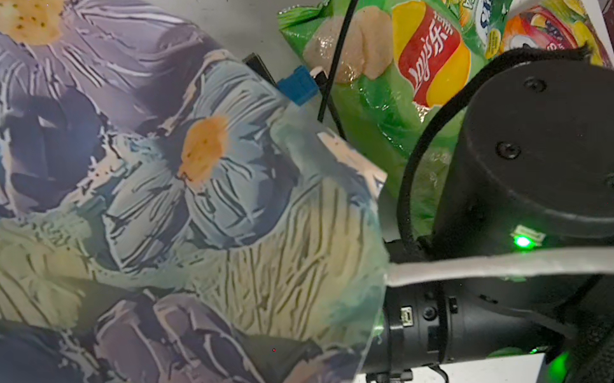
> Are the camera and point x=478, y=13 separated by more than 100 centimetres?
No
> Give me the depth of point x=523, y=198. Report lengths in centimeters.
11.9 centimetres or so.
> What's the 3D distance point x=523, y=198 to point x=583, y=255, in centimeters?
Roughly 1.9 centimetres.
